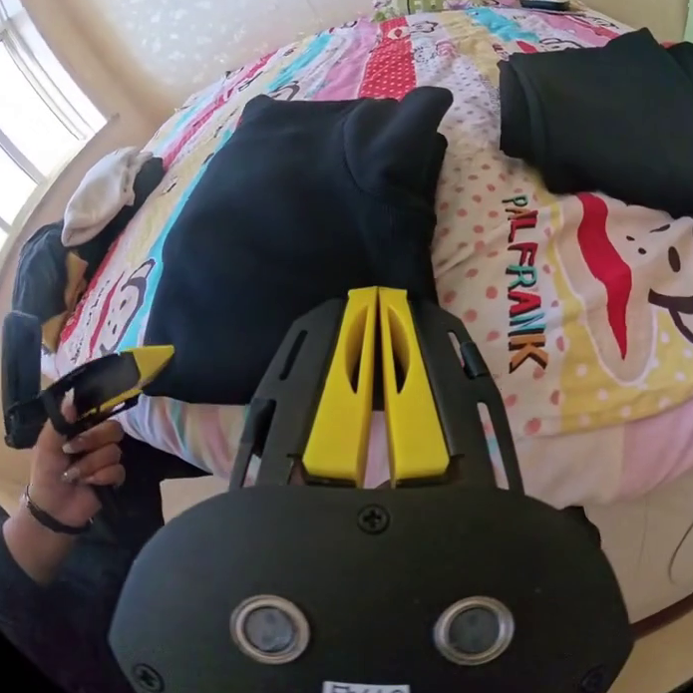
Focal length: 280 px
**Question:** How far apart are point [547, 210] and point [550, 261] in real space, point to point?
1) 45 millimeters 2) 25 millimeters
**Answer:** 1)

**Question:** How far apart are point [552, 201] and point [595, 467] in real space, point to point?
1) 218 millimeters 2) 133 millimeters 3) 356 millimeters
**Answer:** 1)

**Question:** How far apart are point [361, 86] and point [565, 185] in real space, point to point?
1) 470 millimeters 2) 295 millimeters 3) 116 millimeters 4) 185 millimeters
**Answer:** 1)

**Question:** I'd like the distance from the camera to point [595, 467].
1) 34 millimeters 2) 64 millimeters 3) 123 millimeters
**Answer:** 3)

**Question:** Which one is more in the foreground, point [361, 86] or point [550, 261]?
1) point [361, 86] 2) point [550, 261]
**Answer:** 2)

